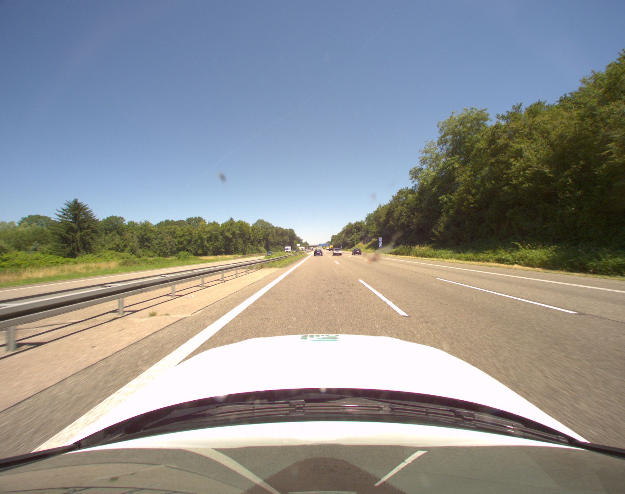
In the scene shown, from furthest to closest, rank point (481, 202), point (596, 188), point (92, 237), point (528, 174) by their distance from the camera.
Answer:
point (92, 237) > point (481, 202) > point (528, 174) > point (596, 188)

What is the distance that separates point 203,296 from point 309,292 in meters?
3.49

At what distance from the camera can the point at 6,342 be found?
4140mm

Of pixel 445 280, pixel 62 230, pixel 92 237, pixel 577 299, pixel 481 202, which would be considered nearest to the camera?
pixel 577 299

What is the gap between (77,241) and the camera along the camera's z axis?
55.4 metres

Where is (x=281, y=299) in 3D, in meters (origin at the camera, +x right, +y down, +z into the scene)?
(-1.08, 1.61, 7.07)

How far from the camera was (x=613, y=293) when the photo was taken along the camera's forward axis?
7.02m

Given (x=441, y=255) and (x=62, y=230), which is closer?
(x=441, y=255)

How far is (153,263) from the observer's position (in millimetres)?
47162

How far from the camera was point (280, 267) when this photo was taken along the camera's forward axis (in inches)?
753

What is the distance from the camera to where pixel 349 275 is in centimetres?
1314

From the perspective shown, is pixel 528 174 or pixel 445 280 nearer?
pixel 445 280

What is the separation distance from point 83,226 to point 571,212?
83347 mm

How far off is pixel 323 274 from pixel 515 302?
918 centimetres

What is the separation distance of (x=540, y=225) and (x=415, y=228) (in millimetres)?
22164

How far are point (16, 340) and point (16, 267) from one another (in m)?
55.1

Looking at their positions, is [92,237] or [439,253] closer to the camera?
[439,253]

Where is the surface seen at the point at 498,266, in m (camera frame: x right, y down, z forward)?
(12.75, 1.47, 16.41)

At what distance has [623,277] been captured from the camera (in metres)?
9.82

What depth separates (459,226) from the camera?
3162 centimetres

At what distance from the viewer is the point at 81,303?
175 inches

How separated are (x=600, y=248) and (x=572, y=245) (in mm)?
2187

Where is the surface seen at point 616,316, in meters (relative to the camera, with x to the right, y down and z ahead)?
(6.11, 1.43, 4.77)
